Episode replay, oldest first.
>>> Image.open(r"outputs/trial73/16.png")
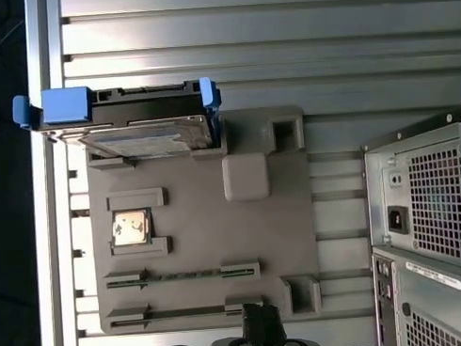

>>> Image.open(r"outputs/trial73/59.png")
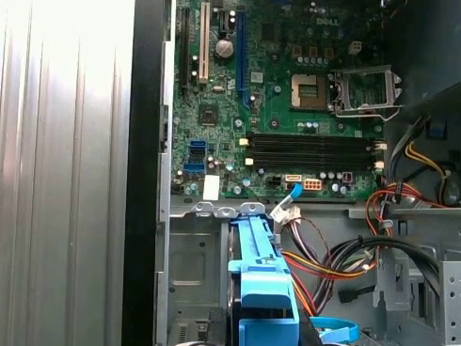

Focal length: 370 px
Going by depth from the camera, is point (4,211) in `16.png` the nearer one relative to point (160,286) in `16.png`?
Nope.
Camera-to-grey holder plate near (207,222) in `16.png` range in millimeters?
Looking through the camera, the grey holder plate near (207,222) in `16.png` is about 366 mm away.
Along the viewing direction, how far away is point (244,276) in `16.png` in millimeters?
The camera depth at point (244,276) in `16.png` is 339 mm.
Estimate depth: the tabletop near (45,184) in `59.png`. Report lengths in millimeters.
The camera is separated from the tabletop near (45,184) in `59.png` by 402 mm.
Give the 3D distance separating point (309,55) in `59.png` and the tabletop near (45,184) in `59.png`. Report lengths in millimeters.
Measured in 3D, the distance from point (309,55) in `59.png` to the tabletop near (45,184) in `59.png` is 324 mm.
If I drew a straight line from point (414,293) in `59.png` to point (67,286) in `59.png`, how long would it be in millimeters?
Taking depth into account, point (414,293) in `59.png` and point (67,286) in `59.png` are 378 mm apart.
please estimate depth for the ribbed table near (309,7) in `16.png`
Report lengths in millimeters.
The camera sees the ribbed table near (309,7) in `16.png` at a depth of 387 mm.
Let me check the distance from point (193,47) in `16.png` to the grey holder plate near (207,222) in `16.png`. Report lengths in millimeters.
The segment joining point (193,47) in `16.png` and the grey holder plate near (207,222) in `16.png` has a length of 179 mm.
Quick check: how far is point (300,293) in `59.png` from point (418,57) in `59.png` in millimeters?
As the crow flies, point (300,293) in `59.png` to point (418,57) in `59.png` is 258 mm.
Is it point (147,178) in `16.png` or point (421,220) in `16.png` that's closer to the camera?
For point (147,178) in `16.png` versus point (421,220) in `16.png`, closer to the camera is point (421,220) in `16.png`.
